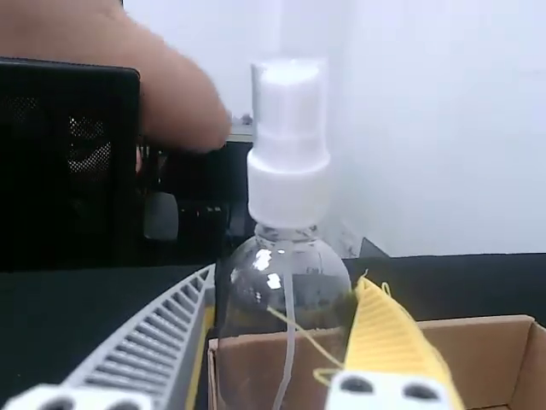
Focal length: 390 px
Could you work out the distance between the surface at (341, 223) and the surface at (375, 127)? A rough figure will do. Around 14 in, point to point.
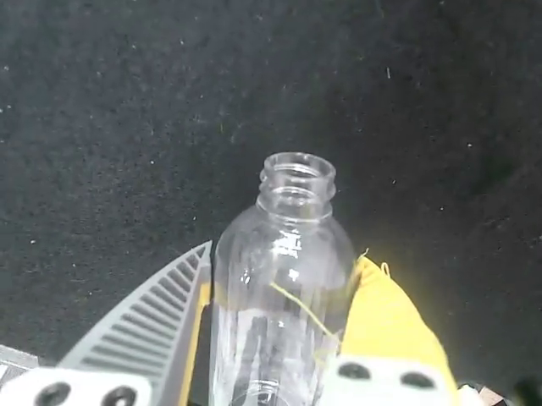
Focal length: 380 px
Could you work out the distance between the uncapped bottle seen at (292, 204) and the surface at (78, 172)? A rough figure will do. Around 3 in, point to point.
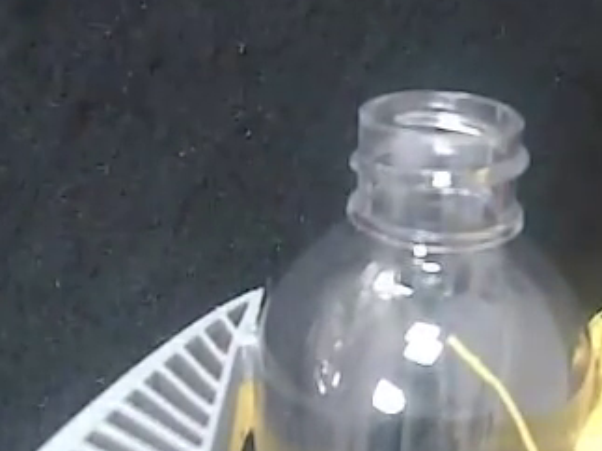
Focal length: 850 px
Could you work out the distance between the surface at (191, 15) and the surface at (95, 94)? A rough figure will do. Around 1 in, point to point.
